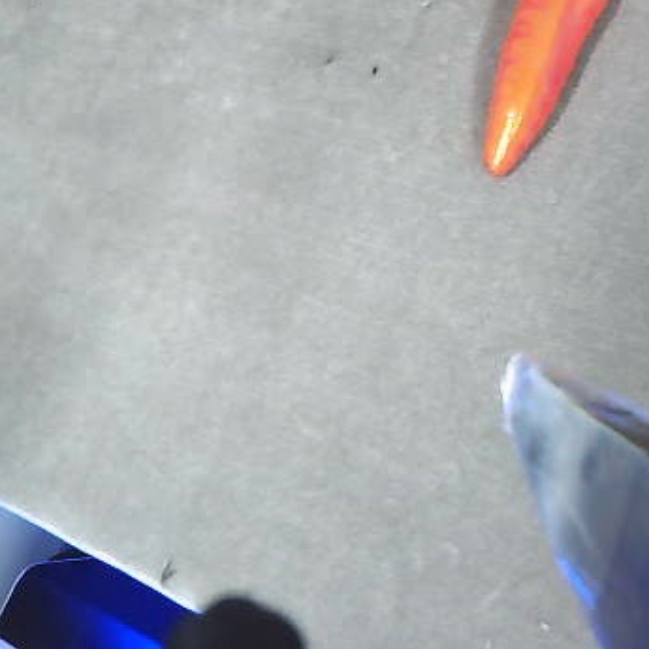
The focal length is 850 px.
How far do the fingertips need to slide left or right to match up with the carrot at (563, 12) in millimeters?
147 mm to the right.
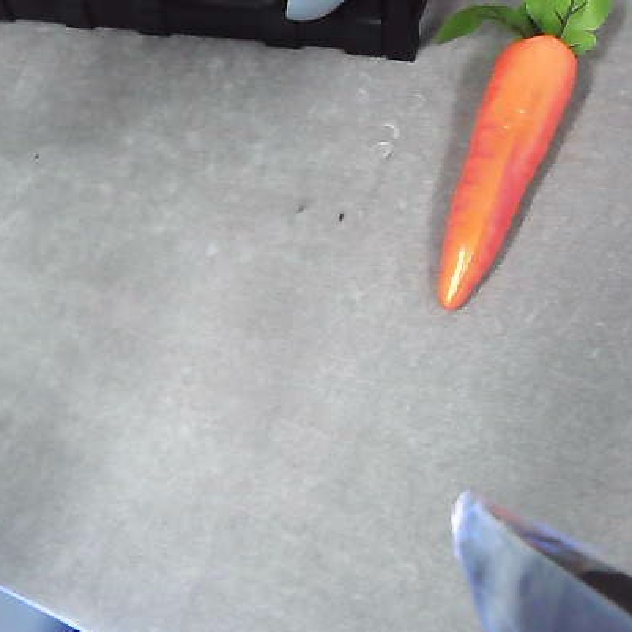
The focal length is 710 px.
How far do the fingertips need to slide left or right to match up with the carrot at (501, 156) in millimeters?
137 mm to the right.
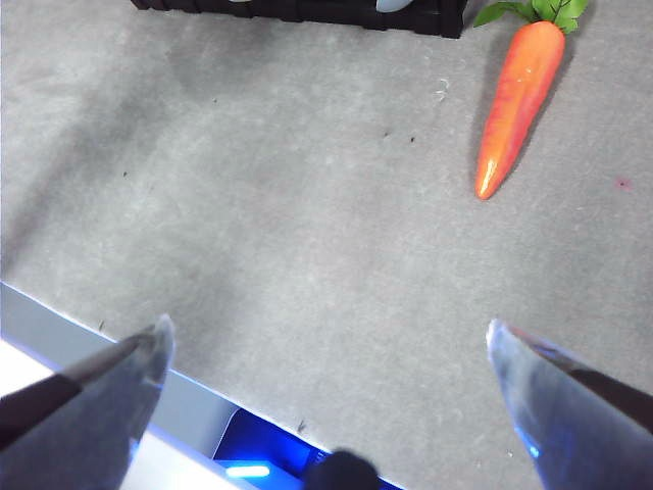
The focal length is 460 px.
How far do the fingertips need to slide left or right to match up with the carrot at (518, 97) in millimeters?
137 mm to the right.
